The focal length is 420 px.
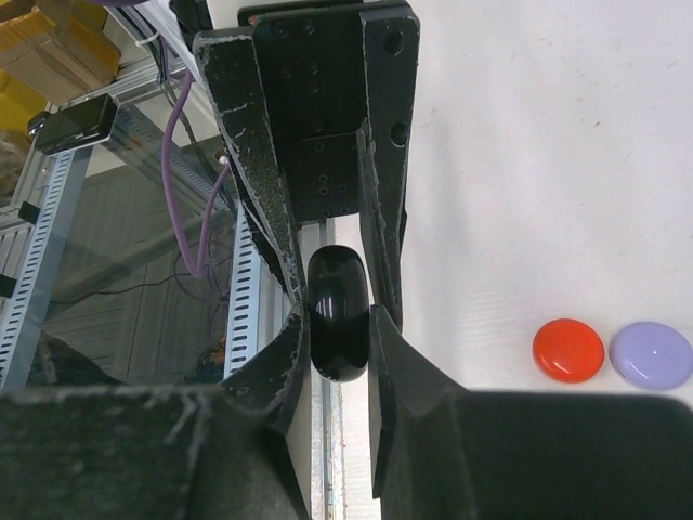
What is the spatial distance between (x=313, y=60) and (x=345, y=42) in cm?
1.4

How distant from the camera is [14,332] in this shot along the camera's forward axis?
0.56m

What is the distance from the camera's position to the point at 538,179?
0.40 metres

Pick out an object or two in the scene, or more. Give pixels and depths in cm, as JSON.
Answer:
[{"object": "red disc", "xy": [569, 349], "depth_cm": 31.4}, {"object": "lilac disc", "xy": [650, 355], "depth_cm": 29.5}, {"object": "case", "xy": [338, 309], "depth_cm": 13.3}]

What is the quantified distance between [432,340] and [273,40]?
28.4cm

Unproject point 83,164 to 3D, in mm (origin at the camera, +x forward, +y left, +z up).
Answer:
(704, 446, 167)

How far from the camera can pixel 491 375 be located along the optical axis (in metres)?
0.34

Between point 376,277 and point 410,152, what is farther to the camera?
point 410,152

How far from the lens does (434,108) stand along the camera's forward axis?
474 millimetres

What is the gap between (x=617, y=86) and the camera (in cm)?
40.8

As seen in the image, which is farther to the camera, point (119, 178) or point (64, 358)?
point (119, 178)

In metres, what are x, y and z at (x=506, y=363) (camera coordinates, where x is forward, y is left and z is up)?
(0.343, -0.129, -0.082)

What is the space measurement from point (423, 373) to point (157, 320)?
52.0 cm

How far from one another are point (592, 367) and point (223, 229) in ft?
1.35

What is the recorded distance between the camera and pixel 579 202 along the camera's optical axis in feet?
1.23

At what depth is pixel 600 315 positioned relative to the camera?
33.3 centimetres

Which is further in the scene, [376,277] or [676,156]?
[676,156]

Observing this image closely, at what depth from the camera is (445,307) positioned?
379 mm
